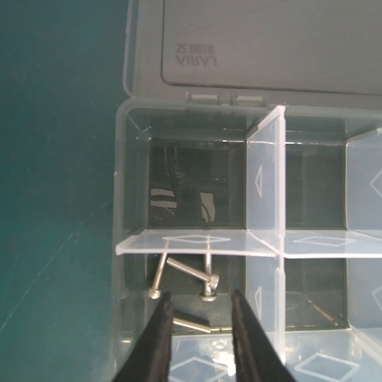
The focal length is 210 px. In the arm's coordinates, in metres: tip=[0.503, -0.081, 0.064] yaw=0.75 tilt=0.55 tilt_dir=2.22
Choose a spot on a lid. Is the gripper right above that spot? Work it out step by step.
Lid: pixel (329, 50)
Spot straight below the gripper: (195, 272)
Error right in the image: about 0.093 m
Error up in the image: about 0.143 m
Image right, in the arm's axes = (cos(yaw), sin(yaw)) = (cos(0.75), sin(0.75)) = (0.732, 0.682)
Image up, in the arm's axes = (-sin(yaw), cos(yaw)) = (-0.682, 0.732)
Move = error right * image right + error up * image up = 0.093 * (0.732, 0.682) + 0.143 * (-0.682, 0.732) = (-0.029, 0.168) m
Target = tip + move = (0.503, -0.081) + (-0.029, 0.168) = (0.474, 0.087) m
Length of the move = sqrt((-0.029)^2 + 0.168^2) = 0.170 m
Lined up (within 0.02 m)? 0.170 >= 0.02, so no
